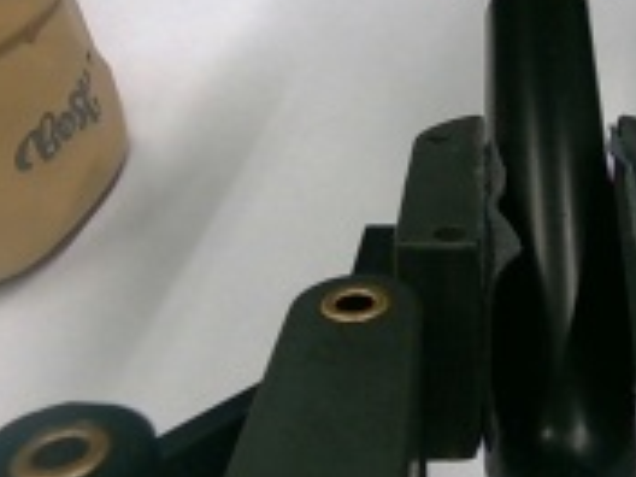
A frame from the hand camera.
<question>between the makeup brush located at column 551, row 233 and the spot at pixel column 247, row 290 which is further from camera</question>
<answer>the spot at pixel column 247, row 290</answer>
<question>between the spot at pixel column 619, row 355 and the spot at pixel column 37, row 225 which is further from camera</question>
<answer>the spot at pixel column 37, row 225</answer>
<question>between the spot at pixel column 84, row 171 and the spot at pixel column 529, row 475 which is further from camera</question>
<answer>the spot at pixel column 84, row 171</answer>
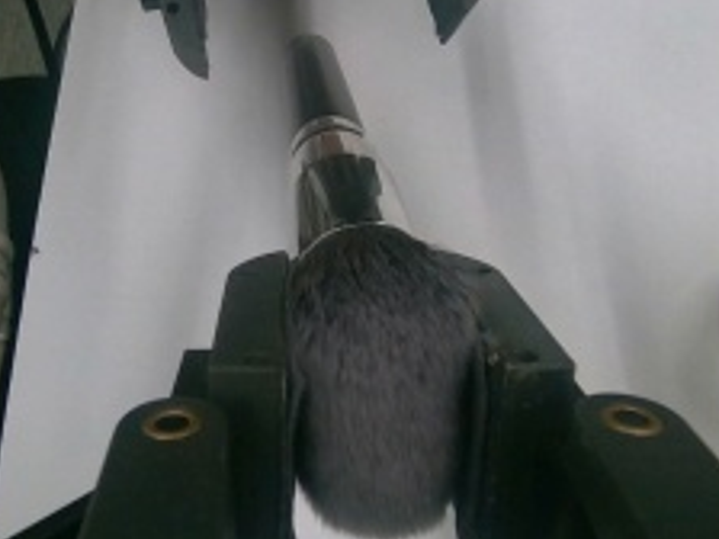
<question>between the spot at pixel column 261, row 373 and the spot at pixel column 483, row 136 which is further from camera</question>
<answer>the spot at pixel column 483, row 136</answer>
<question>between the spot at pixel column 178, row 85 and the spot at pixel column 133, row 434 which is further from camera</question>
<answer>the spot at pixel column 178, row 85</answer>
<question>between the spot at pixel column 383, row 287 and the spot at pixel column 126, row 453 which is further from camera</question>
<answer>the spot at pixel column 383, row 287</answer>
